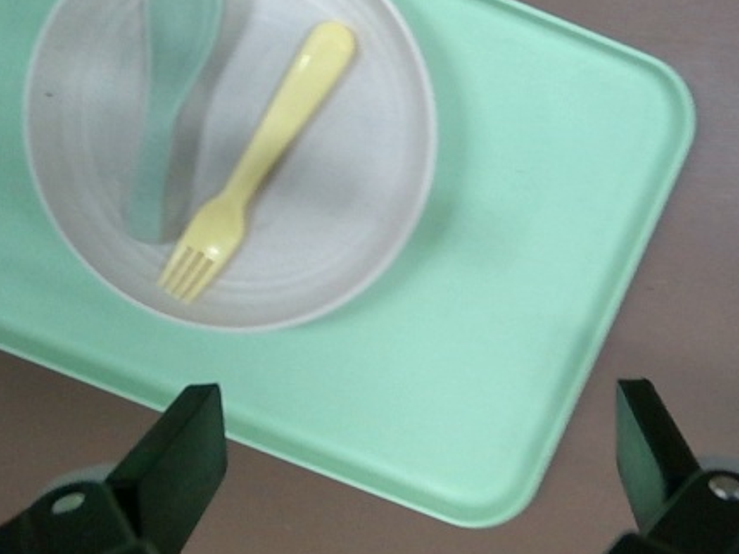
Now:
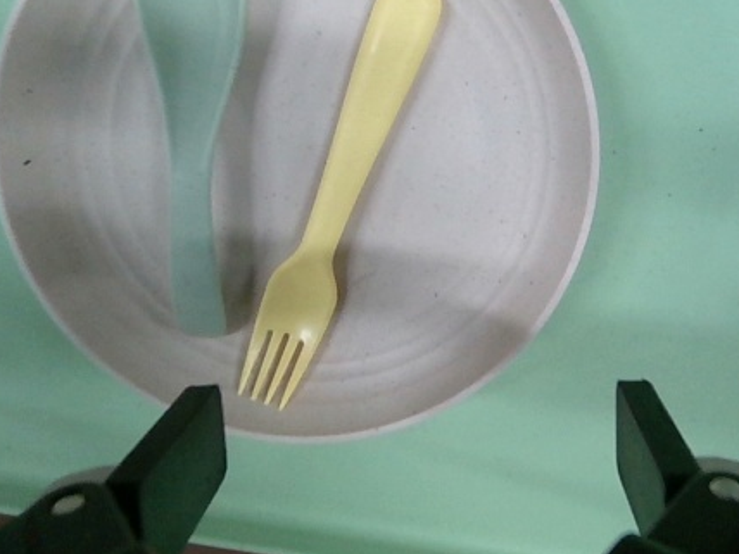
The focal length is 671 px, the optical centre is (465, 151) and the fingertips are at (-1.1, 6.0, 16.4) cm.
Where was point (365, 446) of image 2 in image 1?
[240, 344]
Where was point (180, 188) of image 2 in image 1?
[149, 136]
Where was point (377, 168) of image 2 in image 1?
[288, 150]
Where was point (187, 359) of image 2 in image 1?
[128, 255]
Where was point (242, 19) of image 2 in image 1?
[216, 29]
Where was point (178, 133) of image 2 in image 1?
[156, 98]
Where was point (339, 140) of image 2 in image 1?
[265, 125]
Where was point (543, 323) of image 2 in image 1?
[375, 278]
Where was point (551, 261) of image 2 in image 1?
[389, 237]
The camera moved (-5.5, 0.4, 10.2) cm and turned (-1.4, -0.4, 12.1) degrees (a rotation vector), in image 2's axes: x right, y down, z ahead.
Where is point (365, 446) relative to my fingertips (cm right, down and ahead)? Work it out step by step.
In image 1: (240, 344)
Lens distortion: small
With the camera's turn undone = (240, 344) rotated by (1.4, 0.4, -12.1) degrees = (290, 368)
Parallax in y = 368 - 446 = -78 px
Pixels from centre = 368 - 151 = 217 px
Depth = (focal length * move down - pixels from centre * move ahead) / parallax = (671 * 0.4 - 217 * 10.2) / (-78) = (268.4 - 2213.4) / (-78) = -1945 / (-78) = 24.9 cm
Right of the camera = (x - centre x) * depth / focal length = (365 - 465) * 24.9 / 671 = -3.7 cm
Down from the camera = (y - centre y) * depth / focal length = (446 - 151) * 24.9 / 671 = 10.9 cm
Offset = (right, down, depth) - fingertips = (-3.7, 10.9, 24.9) - (-1.1, 6.0, 16.4) = (-2.6, 4.9, 8.5) cm
Is that point where the fingertips would close? no
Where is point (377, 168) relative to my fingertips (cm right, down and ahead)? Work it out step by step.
In image 1: (288, 150)
Lens distortion: small
With the camera's turn undone = (288, 150) rotated by (1.4, 0.4, -12.1) degrees = (295, 170)
Parallax in x = 295 - 377 = -82 px
Pixels from centre = 295 - 465 = -170 px
Depth = (focal length * move right - pixels from centre * move ahead) / parallax = (671 * (-5.5) - (-170) * 10.2) / (-82) = (-3690.5 - (-1734)) / (-82) = -1956.5 / (-82) = 23.9 cm
Right of the camera = (x - centre x) * depth / focal length = (377 - 465) * 23.9 / 671 = -3.1 cm
Down from the camera = (y - centre y) * depth / focal length = (168 - 151) * 23.9 / 671 = 0.6 cm
Offset = (right, down, depth) - fingertips = (-3.1, 0.6, 23.9) - (-1.1, 6.0, 16.4) = (-2.0, -5.4, 7.5) cm
Is that point where the fingertips would close? no
